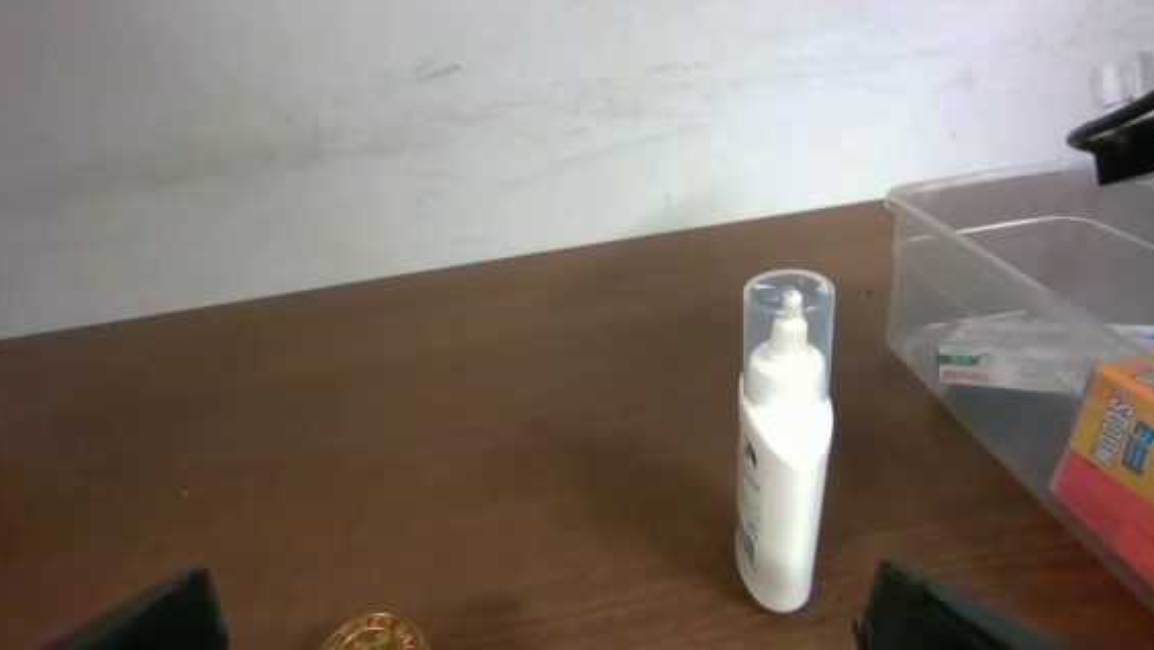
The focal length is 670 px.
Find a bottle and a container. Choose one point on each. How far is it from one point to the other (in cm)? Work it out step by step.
Bottle: at (785, 411), depth ≈ 22.5 cm
Container: at (1048, 258), depth ≈ 40.7 cm
Offset in the image plane ≈ 24.4 cm
Depth offset = 40.7 - 22.5 = 18.2 cm
Straight-line distance = √(offset in the image plane² + depth offset²) = √(24.4² + 18.2²) = 30.4 cm
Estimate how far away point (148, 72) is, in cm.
52.6
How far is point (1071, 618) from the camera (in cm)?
25.7
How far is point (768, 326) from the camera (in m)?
0.227
